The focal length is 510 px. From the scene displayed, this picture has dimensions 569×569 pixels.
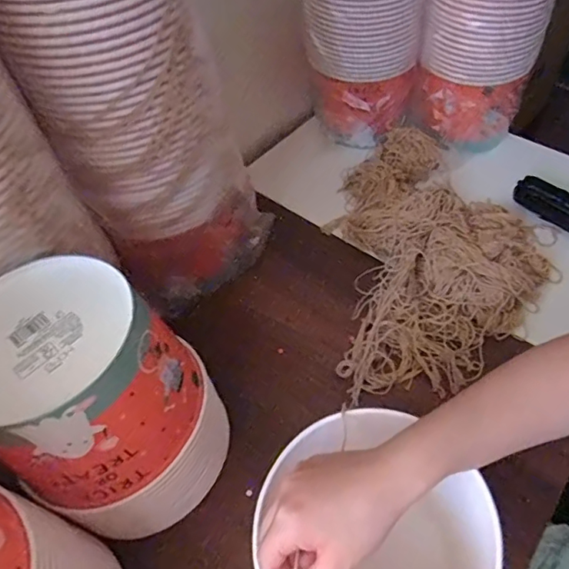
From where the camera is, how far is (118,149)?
0.446 m

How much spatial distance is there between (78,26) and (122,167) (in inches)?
4.92

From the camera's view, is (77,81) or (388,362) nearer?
(77,81)

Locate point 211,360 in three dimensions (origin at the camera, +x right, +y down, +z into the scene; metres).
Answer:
(-0.078, 0.083, 0.593)

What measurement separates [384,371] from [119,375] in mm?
294

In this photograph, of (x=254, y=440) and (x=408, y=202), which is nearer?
(x=254, y=440)

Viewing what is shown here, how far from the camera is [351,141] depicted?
794 mm

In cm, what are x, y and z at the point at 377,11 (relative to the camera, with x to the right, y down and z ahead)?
(12.2, -35.6, 62.1)

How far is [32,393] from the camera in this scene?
34.7 centimetres

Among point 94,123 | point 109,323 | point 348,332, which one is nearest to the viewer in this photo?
point 109,323

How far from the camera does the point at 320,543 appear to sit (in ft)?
1.046

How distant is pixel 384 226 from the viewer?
2.071 feet

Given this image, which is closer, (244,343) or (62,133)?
(62,133)

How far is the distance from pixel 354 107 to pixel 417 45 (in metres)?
0.117

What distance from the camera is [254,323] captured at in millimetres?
622

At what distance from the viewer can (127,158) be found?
1.489 feet

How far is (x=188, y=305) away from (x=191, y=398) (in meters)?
0.185

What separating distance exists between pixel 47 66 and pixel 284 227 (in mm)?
369

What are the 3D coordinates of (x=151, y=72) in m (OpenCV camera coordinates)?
(-0.102, -0.168, 0.402)

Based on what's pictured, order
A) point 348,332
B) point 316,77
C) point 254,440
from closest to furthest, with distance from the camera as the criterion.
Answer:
point 254,440, point 348,332, point 316,77

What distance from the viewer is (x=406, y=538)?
455 mm

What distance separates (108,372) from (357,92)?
51.8cm

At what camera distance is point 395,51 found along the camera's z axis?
0.659 meters
